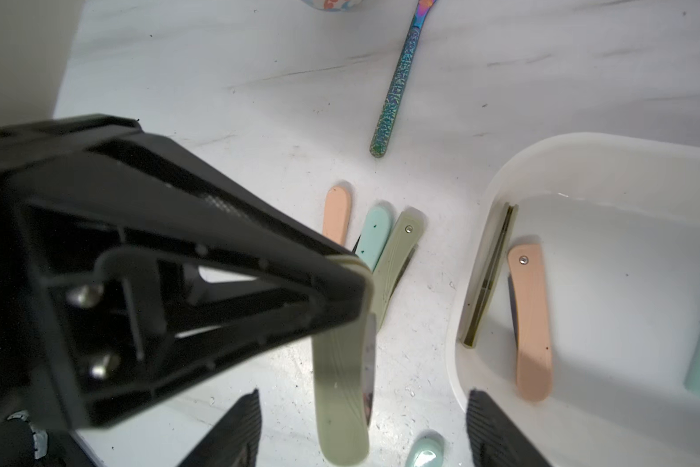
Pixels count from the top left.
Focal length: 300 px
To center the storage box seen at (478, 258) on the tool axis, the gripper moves 0.067 metres right and 0.001 metres up.
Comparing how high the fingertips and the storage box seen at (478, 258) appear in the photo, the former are lower.
